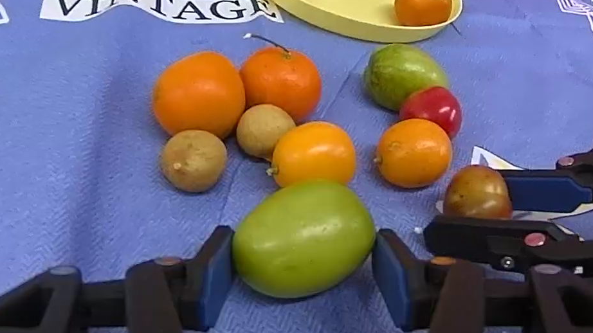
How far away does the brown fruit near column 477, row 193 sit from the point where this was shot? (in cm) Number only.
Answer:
18.0
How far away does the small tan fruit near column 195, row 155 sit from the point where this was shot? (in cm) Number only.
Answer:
18.5
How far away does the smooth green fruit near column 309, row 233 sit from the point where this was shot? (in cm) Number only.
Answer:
13.5
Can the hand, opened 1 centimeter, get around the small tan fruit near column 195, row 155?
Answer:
No
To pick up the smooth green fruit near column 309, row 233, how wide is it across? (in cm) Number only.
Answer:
4.3
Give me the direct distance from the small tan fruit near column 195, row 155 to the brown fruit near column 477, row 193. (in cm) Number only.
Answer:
11.3
